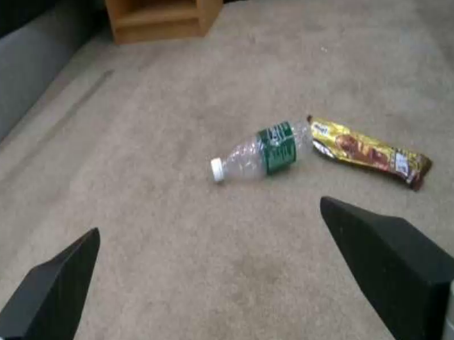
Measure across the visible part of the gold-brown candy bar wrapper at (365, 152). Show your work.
Actual size ≈ 5.0 cm
Endpoints: (361, 165), (371, 138)
Size in pixels = √((371 − 361)² + (165 − 138)²) = 29 px
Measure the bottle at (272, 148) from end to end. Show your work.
Actual size ≈ 18.1 cm
Endpoints: (215, 179), (310, 129)
Size in pixels = √((310 − 215)² + (179 − 129)²) = 107 px
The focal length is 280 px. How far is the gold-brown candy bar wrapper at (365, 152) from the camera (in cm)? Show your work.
Distance = focal length × actual size ÷ size in pixels = 280 × 5.0 ÷ 29 = 48.3 cm
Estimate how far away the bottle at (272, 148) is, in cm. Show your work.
Distance = focal length × actual size ÷ size in pixels = 280 × 18.1 ÷ 107 = 47.4 cm
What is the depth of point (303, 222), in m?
0.422
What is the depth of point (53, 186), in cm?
61.3
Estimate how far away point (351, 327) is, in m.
0.318
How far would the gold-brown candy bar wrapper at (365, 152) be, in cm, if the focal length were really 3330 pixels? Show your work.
Distance = focal length × actual size ÷ size in pixels = 3330 × 5.0 ÷ 29 = 574.1 cm
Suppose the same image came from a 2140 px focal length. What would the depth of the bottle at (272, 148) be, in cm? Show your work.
Distance = focal length × actual size ÷ size in pixels = 2140 × 18.1 ÷ 107 = 362.0 cm
